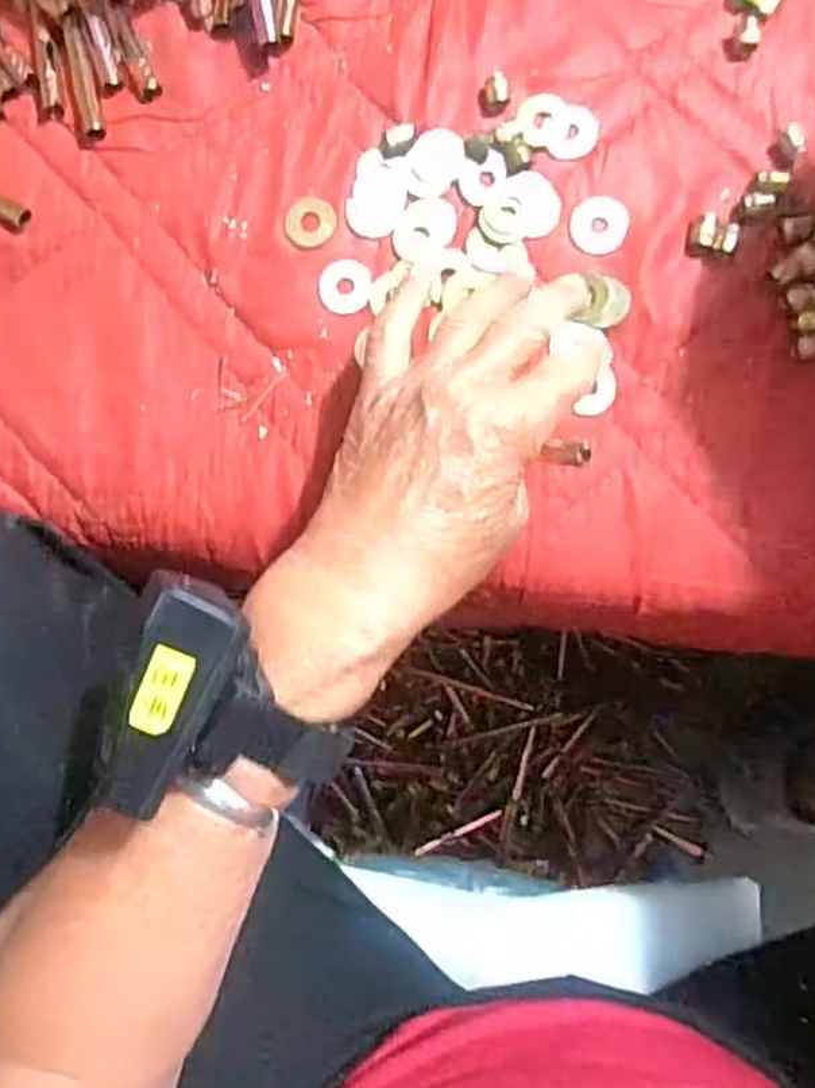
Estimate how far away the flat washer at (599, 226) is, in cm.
35.2
